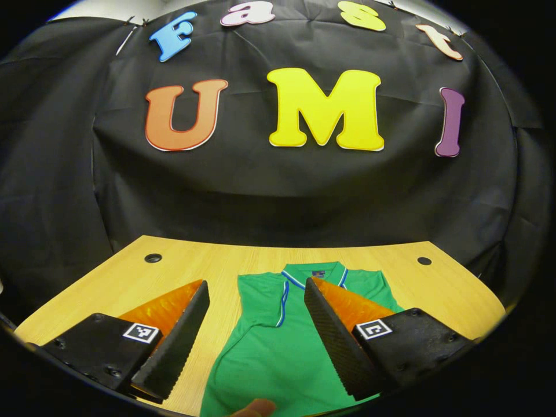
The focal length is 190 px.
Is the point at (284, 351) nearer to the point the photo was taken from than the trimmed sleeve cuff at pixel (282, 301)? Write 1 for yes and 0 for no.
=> 1
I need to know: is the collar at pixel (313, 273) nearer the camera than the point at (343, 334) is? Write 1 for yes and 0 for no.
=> 0
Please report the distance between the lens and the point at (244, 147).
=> 49.5 centimeters
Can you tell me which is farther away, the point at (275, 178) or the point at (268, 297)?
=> the point at (275, 178)
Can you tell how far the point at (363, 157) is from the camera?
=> 52.3 centimeters
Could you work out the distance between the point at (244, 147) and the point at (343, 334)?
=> 51.9 centimeters
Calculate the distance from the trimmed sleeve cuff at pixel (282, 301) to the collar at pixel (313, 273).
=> 15.4 centimeters
